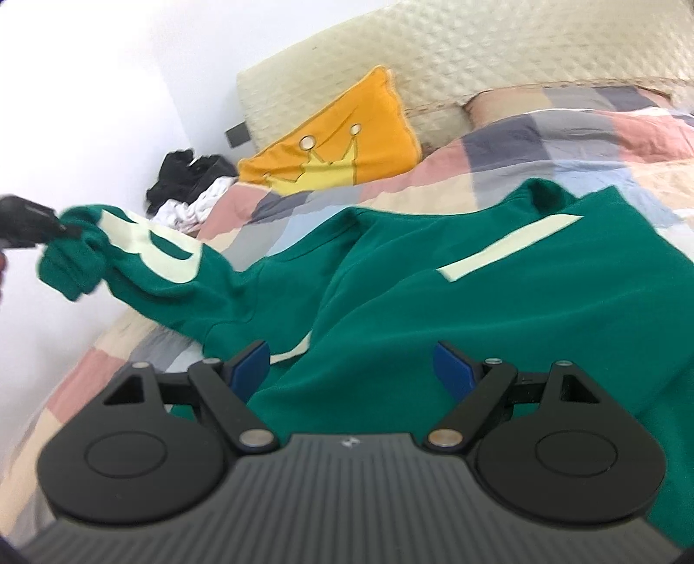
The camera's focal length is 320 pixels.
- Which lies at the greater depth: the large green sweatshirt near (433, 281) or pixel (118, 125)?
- Pixel (118, 125)
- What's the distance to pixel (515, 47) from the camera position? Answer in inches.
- About 26.7 inches
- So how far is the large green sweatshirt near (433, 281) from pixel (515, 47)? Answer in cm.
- About 88.5 centimetres
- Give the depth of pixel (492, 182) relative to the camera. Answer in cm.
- About 53.3 centimetres
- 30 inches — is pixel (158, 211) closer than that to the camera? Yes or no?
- No
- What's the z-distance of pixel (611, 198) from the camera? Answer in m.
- About 0.290 metres
